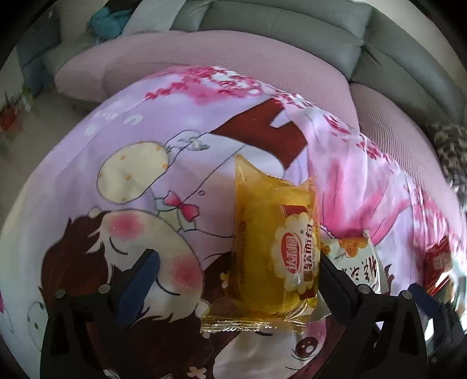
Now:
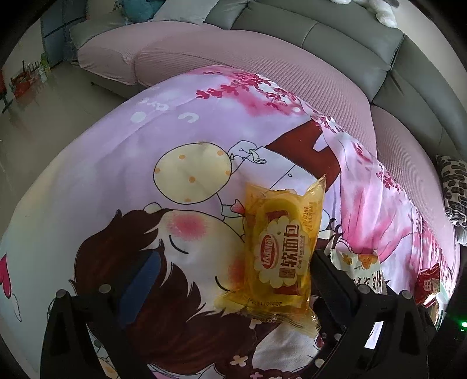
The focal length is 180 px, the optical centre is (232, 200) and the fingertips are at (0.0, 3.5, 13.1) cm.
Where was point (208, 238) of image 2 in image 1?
[144, 236]
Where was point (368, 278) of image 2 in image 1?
[356, 268]
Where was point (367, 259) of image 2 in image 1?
[352, 245]
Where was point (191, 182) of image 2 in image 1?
[127, 180]
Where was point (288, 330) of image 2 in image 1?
[253, 339]
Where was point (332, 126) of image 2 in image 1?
[298, 102]
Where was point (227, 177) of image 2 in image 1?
[164, 170]
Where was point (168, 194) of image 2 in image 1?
[107, 196]
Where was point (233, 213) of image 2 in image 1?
[167, 206]
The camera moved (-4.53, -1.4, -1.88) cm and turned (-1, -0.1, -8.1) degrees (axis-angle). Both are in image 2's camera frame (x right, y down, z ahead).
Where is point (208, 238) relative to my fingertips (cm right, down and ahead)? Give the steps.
In image 1: (144, 236)
Lens distortion: too large to triangulate
Depth by eye: about 13.0 cm
Right of the camera = (x - centre x) * depth / focal length = (208 - 232) * 13.0 / 180 = -1.7 cm
Down from the camera = (y - centre y) * depth / focal length = (238 - 200) * 13.0 / 180 = 2.7 cm
Offset = (right, down, depth) - fingertips = (-1.7, 2.7, 13.0) - (0.0, 3.5, 13.1) = (-1.7, -0.8, -0.1) cm
Between the fingers? yes
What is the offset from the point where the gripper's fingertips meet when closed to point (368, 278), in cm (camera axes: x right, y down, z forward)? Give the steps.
In image 1: (356, 268)
Lens distortion: too large to triangulate
Depth by eye: about 12.7 cm
Right of the camera: about 13.3 cm
Down from the camera: about 7.6 cm
Offset = (right, down, depth) - fingertips = (13.3, 7.6, 12.7) - (0.0, 3.5, 13.1) = (13.3, 4.1, -0.4) cm
Between the fingers? no
